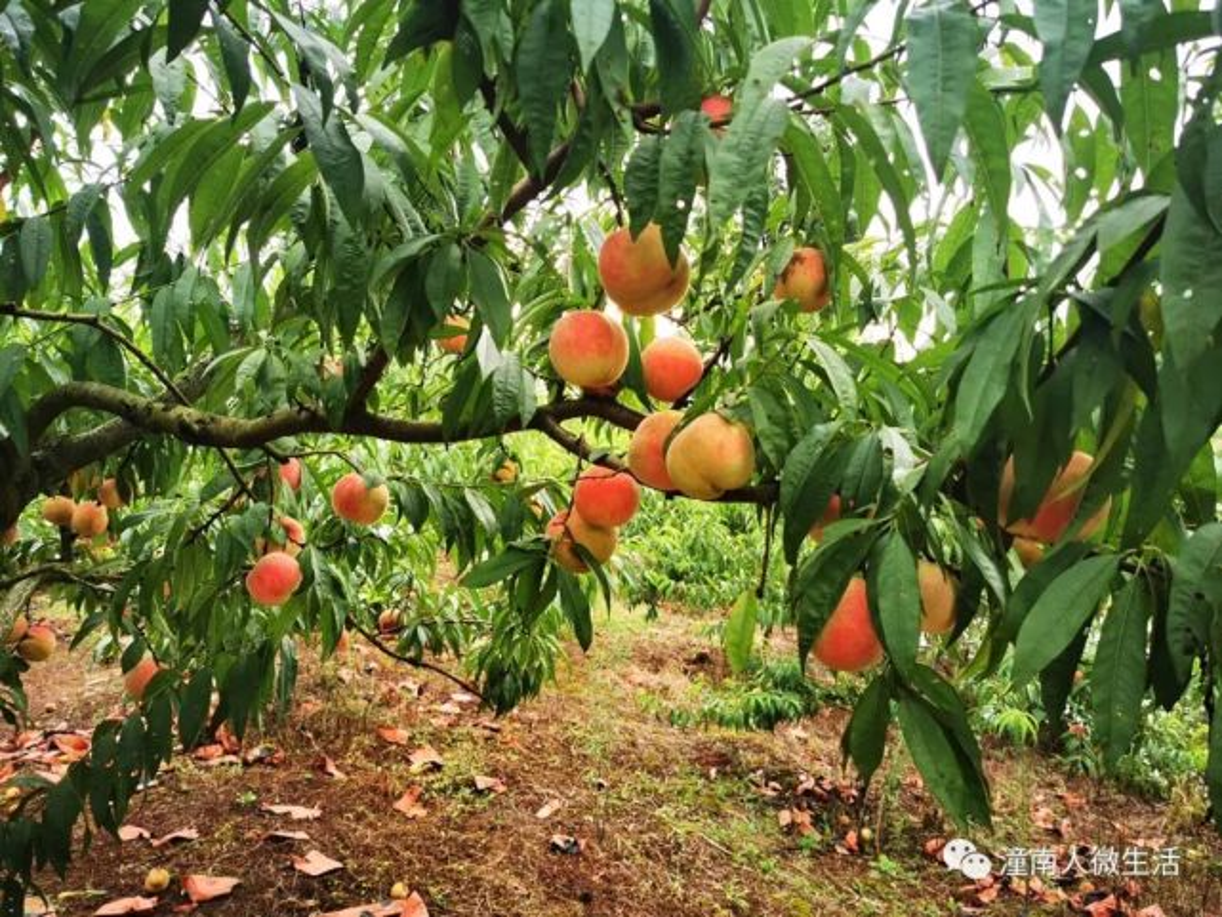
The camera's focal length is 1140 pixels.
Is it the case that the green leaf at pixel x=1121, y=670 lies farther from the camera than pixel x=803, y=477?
no
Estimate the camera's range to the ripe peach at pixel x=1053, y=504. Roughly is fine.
~812 millimetres
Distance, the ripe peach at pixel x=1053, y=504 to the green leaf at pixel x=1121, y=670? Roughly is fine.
~157 millimetres
